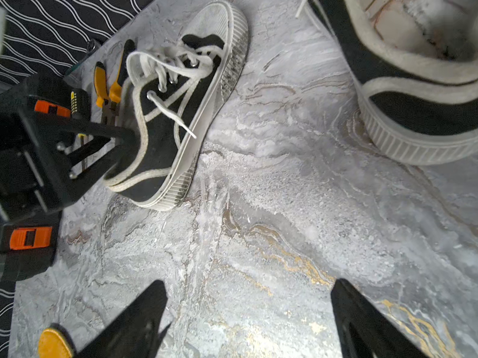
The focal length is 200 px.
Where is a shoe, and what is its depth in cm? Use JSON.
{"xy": [178, 87], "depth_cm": 22.7}
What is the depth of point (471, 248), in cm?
13.9
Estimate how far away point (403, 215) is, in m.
0.16
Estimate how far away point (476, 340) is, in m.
0.13
